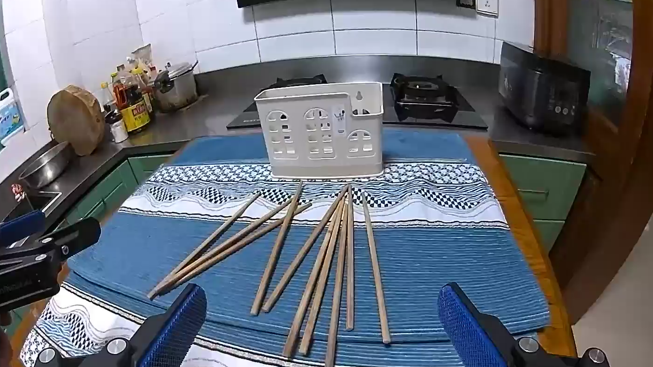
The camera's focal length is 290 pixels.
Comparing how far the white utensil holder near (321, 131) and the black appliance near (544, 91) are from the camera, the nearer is the white utensil holder.
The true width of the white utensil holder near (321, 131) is 18.8cm.
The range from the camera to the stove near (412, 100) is 81.3cm.
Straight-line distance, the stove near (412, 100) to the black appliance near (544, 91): 41.3cm.
